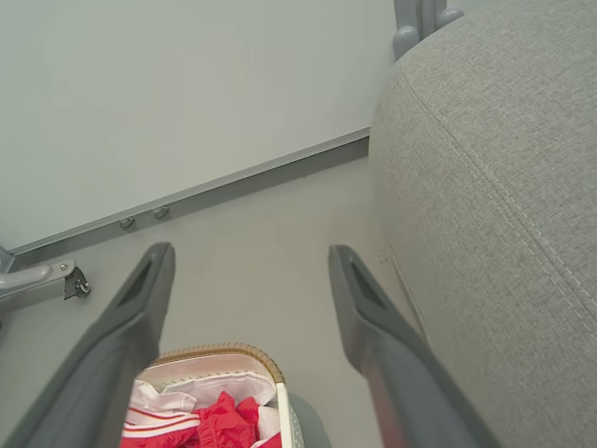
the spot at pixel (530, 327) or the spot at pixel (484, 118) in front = spot at pixel (530, 327)
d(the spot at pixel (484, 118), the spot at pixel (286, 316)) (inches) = 16.3
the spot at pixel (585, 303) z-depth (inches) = 7.9
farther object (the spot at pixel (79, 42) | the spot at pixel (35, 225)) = spot at pixel (35, 225)
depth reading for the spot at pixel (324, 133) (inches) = 29.1
